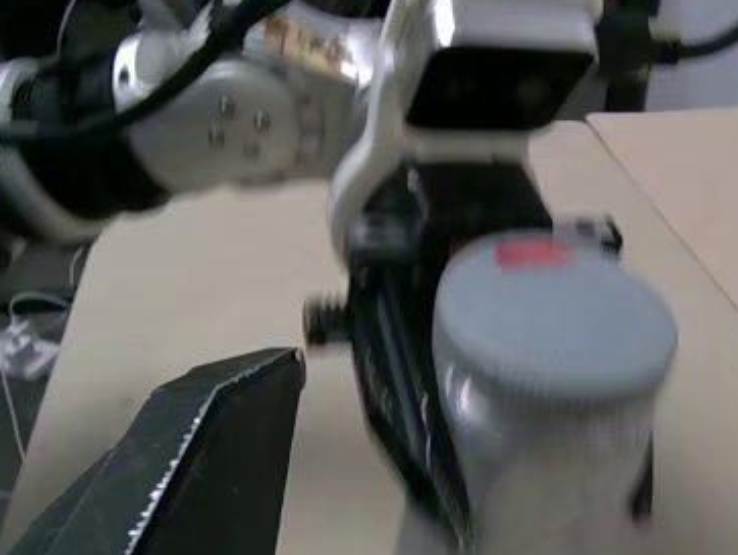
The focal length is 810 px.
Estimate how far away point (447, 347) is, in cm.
14.8
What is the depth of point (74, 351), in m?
0.423
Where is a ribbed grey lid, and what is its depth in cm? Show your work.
Position in the image: (539, 315)
Edge pixels: (439, 289), (673, 351)
Size in pixels = √((673 - 439)² + (351 - 289)²) = 242 px
Physical size ≈ 4.5 cm
Depth = focal length × physical size / size in pixels = 810 × 4.5 / 242 = 15.1 cm
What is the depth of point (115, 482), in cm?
6.5
